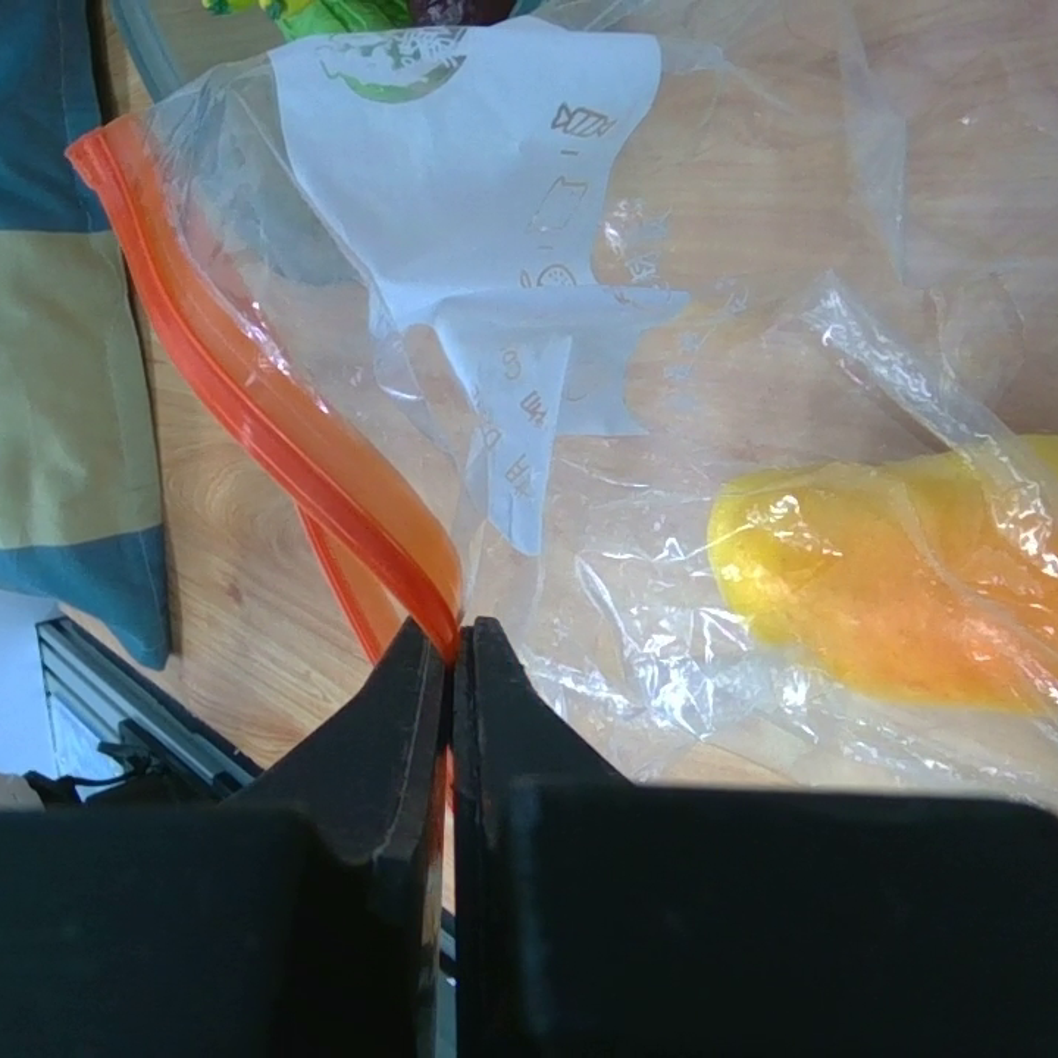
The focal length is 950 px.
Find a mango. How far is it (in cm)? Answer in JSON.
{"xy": [913, 567], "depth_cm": 23.5}
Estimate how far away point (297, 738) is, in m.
0.563
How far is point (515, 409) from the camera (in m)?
0.331
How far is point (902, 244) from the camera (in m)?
0.248
